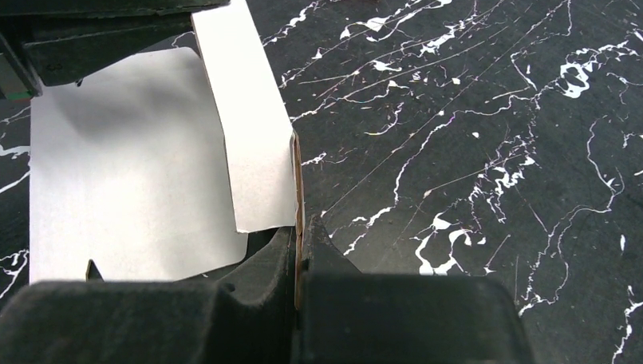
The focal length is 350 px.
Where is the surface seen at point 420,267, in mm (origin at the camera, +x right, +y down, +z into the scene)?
(52, 44, 180)

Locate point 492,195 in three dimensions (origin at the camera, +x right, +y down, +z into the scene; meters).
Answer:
(0.102, 0.008, 0.206)

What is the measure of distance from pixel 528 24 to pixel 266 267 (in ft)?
1.061

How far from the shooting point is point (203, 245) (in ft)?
0.565

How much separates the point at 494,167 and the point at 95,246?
227mm

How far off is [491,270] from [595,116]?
0.157m

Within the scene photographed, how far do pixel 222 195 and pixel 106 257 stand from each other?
2.41 inches

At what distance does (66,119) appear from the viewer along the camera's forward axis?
0.198 metres

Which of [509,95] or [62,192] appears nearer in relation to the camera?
[62,192]

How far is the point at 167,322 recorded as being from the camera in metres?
0.031

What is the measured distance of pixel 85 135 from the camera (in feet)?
0.634

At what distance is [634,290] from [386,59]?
0.670 ft

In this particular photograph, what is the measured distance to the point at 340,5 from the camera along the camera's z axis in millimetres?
283

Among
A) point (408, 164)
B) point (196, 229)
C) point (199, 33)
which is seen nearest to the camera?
point (199, 33)

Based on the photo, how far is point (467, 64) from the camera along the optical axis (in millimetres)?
262

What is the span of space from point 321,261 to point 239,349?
49mm

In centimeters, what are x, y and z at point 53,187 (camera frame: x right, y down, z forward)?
(-13.8, 0.3, 17.6)

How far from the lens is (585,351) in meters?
0.166

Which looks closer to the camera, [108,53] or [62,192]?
[108,53]

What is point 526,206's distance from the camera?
204 millimetres

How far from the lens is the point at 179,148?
19.6cm

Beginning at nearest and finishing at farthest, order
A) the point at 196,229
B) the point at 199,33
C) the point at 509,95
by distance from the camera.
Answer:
1. the point at 199,33
2. the point at 196,229
3. the point at 509,95
